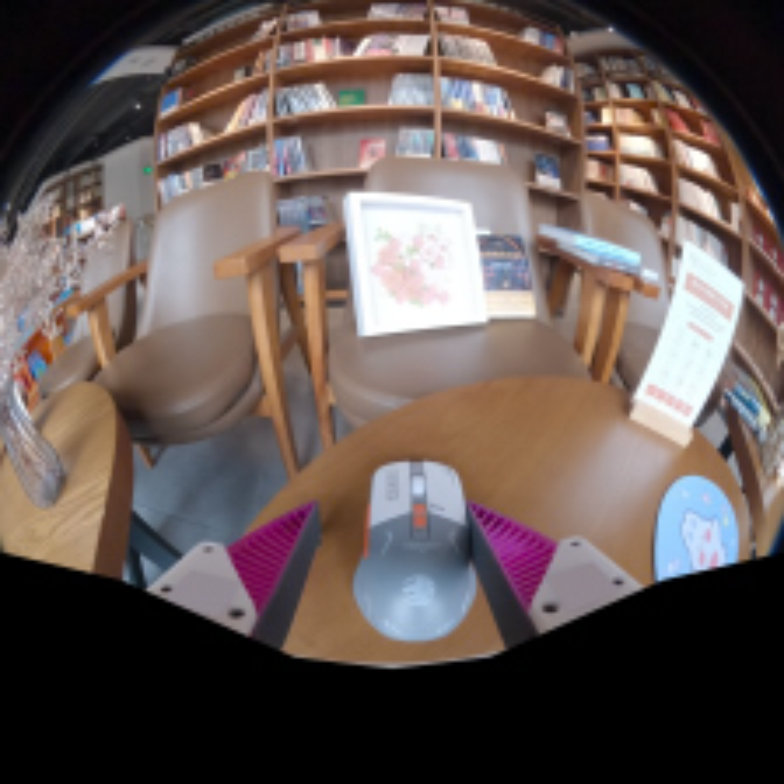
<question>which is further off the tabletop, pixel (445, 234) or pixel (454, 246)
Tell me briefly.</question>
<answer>Pixel (445, 234) is higher.</answer>
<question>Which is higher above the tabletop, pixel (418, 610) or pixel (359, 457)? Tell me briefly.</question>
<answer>It's pixel (418, 610).</answer>
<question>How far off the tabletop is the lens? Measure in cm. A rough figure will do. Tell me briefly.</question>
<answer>The camera is at 19 cm.</answer>
